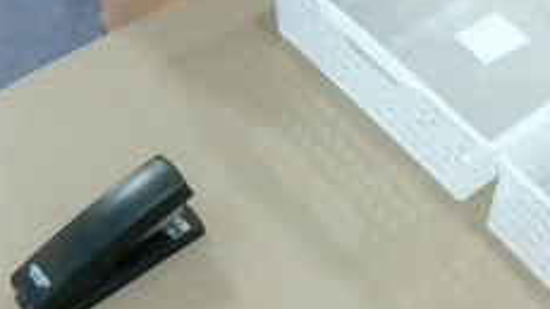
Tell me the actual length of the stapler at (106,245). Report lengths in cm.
11.6
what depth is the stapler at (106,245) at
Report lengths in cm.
47.4
